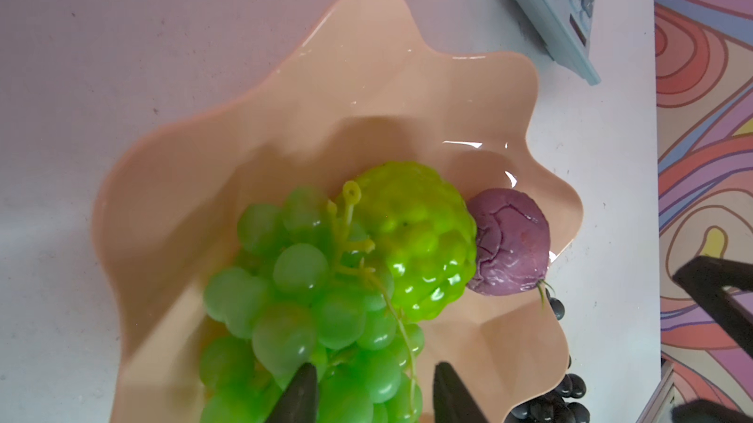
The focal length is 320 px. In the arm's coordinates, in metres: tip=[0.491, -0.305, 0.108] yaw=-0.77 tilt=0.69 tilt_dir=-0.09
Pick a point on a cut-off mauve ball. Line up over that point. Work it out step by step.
Cut-off mauve ball: at (511, 225)
Where the gripper would land: (345, 362)
Offset right in the picture ≈ 0.100 m
Offset up in the picture ≈ 0.037 m
Picture right, in the arm's axes = (cos(yaw), sin(yaw)) = (cos(-0.77), sin(-0.77)) = (0.718, -0.696)
Picture up, in the arm's axes = (-sin(yaw), cos(yaw)) = (0.696, 0.718)
Move = offset right × picture right + offset up × picture up = 0.100 × (0.718, -0.696) + 0.037 × (0.696, 0.718) = (0.098, -0.043) m
Target = tip + move = (0.491, -0.305) + (0.098, -0.043) = (0.589, -0.348) m
Distance to move = √(0.098² + (-0.043)²) = 0.107 m
Lined up before the move (within 0.02 m)? 0.107 ≥ 0.02, so no
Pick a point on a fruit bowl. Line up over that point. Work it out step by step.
Fruit bowl: at (368, 99)
Where the gripper would land: (345, 362)
Offset right in the picture ≈ 0.028 m
Offset up in the picture ≈ 0.093 m
Picture right, in the arm's axes = (cos(yaw), sin(yaw)) = (cos(-0.77), sin(-0.77)) = (0.718, -0.696)
Picture up, in the arm's axes = (-sin(yaw), cos(yaw)) = (0.696, 0.718)
Move = offset right × picture right + offset up × picture up = 0.028 × (0.718, -0.696) + 0.093 × (0.696, 0.718) = (0.085, 0.047) m
Target = tip + move = (0.491, -0.305) + (0.085, 0.047) = (0.576, -0.258) m
Distance to move = √(0.085² + 0.047²) = 0.097 m
Lined up before the move (within 0.02 m)? 0.097 ≥ 0.02, so no
